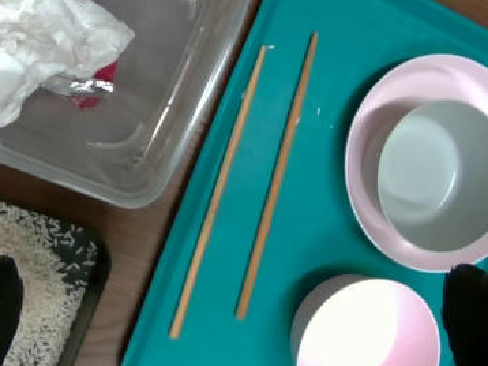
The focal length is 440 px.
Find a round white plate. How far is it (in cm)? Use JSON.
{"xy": [434, 77], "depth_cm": 38.9}
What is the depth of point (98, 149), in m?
0.331
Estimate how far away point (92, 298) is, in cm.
32.2
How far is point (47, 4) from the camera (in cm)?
28.4
